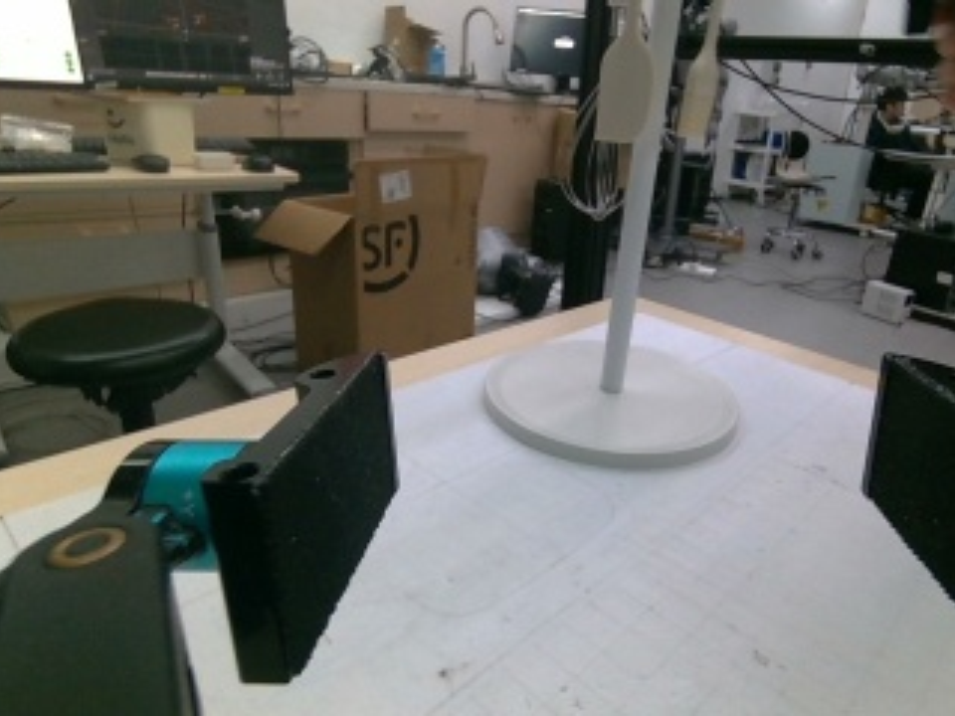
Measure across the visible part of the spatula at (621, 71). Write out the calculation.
Actual size ≈ 3.5 cm
Edges: (600, 69), (651, 74)
Apparent size = √((651 − 600)² + (74 − 69)²) = 51 px
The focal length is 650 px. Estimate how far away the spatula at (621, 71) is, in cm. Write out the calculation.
Depth = focal length × actual size / apparent size = 650 × 3.5 / 51 = 44.6 cm
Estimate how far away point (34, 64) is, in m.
1.38
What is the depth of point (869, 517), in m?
0.41
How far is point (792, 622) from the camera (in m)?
0.33
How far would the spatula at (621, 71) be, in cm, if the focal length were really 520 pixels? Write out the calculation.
Depth = focal length × actual size / apparent size = 520 × 3.5 / 51 = 35.7 cm
